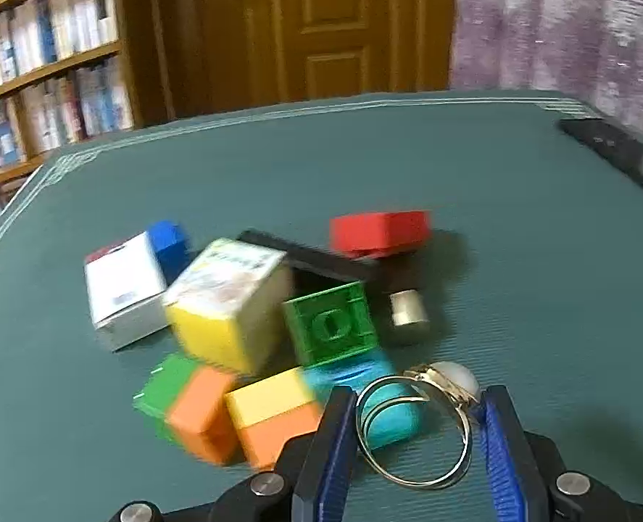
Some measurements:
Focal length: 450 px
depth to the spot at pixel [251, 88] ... 126.4 centimetres
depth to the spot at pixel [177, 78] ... 123.1 centimetres
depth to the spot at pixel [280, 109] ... 54.7 centimetres
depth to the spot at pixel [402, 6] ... 113.6 centimetres
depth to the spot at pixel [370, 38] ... 119.2 centimetres
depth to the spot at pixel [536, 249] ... 28.0 centimetres
